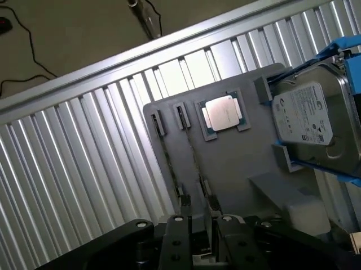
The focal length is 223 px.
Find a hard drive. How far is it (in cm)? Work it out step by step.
Position in the image: (316, 120)
Edge pixels: (302, 70), (331, 170)
Size in pixels = √((331 - 302)² + (170 - 70)²) = 104 px
Actual size ≈ 9.9 cm
Depth = focal length × actual size / size in pixels = 223 × 9.9 / 104 = 21.2 cm
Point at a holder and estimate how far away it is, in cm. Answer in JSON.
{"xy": [237, 163], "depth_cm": 31.4}
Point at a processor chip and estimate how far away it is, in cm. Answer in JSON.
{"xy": [223, 112], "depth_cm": 29.8}
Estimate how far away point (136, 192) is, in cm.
33.5
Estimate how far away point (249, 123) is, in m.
0.30
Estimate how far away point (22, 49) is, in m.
1.21
